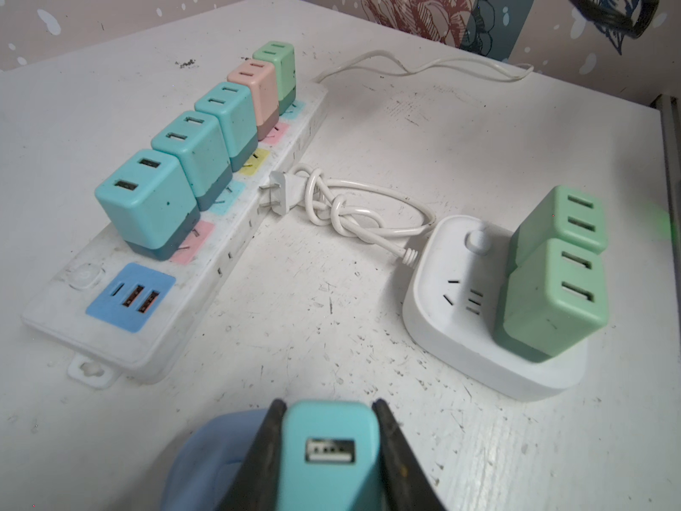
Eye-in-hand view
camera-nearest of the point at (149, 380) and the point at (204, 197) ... The point at (149, 380)
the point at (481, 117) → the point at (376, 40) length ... 24 cm
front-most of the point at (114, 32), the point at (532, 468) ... The point at (532, 468)
